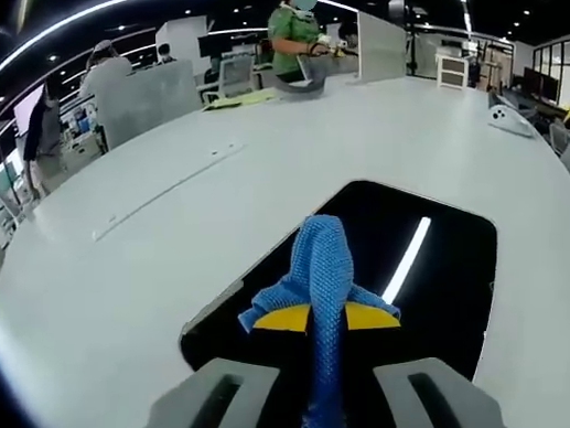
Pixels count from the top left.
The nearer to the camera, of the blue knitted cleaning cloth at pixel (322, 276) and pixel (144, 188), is the blue knitted cleaning cloth at pixel (322, 276).
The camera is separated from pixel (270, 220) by 21 cm.
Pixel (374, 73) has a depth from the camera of 96 cm.
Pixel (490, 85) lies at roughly 320 cm from the camera.
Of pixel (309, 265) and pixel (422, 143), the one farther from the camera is pixel (422, 143).
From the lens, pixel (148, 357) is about 12 cm away.
